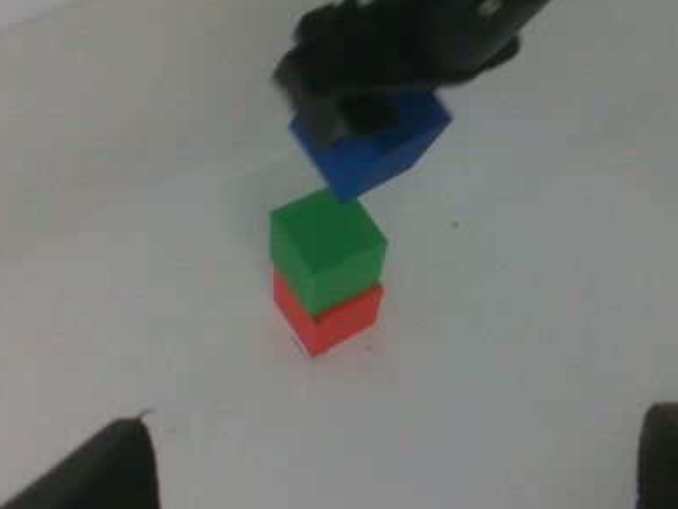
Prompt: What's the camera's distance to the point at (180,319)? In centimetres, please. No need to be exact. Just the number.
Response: 52

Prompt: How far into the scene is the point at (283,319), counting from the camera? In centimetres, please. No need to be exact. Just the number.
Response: 53

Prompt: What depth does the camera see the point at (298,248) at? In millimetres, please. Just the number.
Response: 432

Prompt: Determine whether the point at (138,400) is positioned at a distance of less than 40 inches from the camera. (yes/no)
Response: Yes

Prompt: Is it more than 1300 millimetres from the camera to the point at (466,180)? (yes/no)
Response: No

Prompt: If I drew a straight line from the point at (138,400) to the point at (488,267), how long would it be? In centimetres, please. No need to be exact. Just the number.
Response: 25

